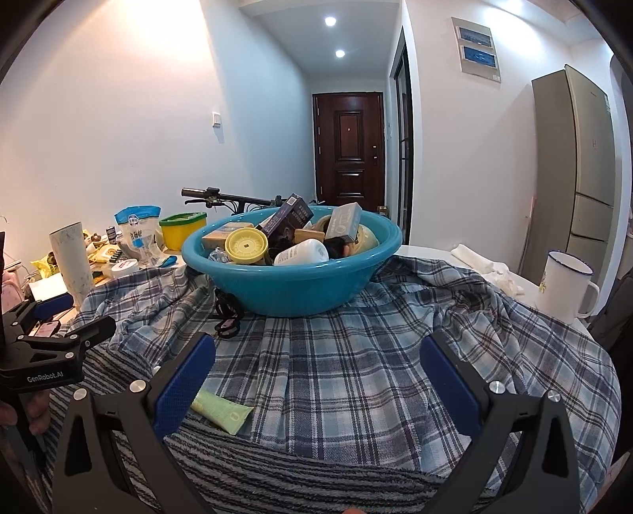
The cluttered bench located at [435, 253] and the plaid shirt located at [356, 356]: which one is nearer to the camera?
Looks like the plaid shirt.
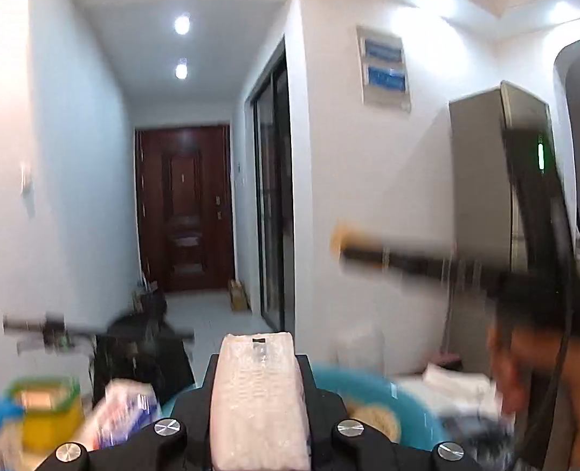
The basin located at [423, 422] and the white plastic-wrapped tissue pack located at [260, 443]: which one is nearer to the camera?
Looks like the white plastic-wrapped tissue pack.
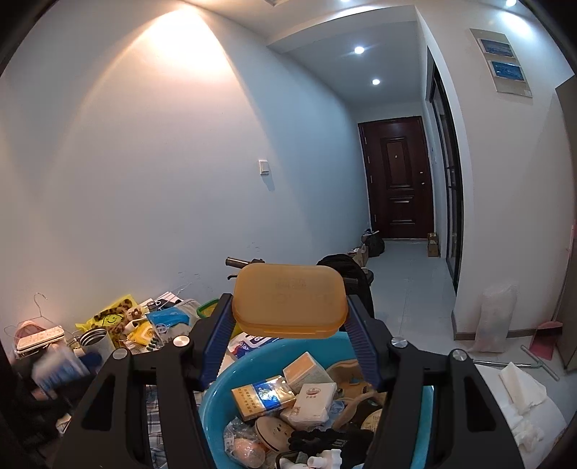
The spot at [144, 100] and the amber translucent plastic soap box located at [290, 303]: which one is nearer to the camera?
Looks like the amber translucent plastic soap box located at [290, 303].
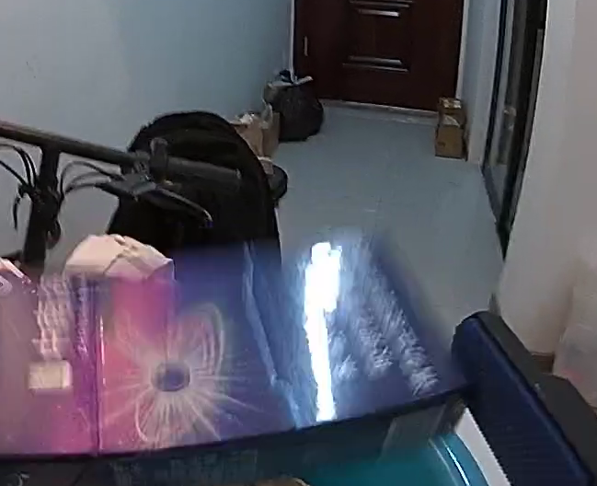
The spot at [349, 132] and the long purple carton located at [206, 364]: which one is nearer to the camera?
Looks like the long purple carton located at [206, 364].
